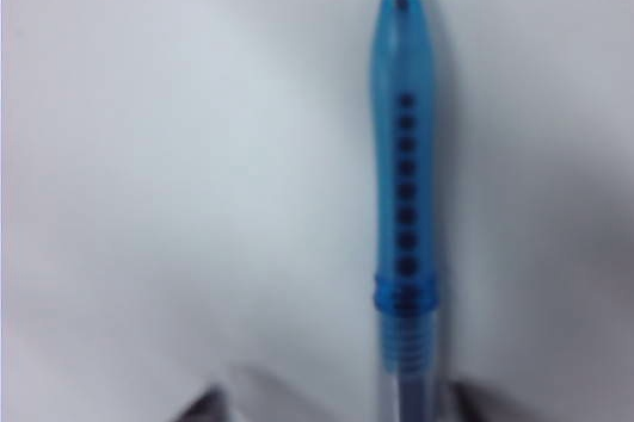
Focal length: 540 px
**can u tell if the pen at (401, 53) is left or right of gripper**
right

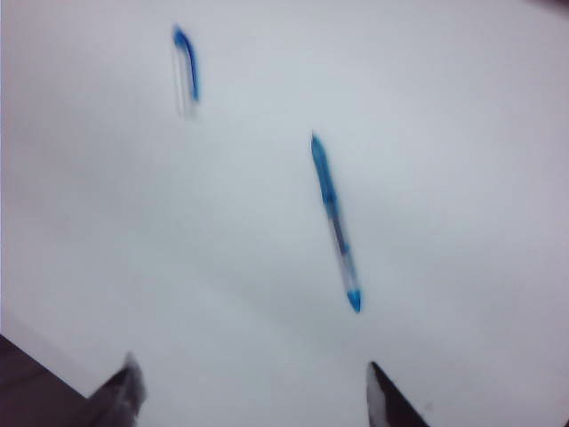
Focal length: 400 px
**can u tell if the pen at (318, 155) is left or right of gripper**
right

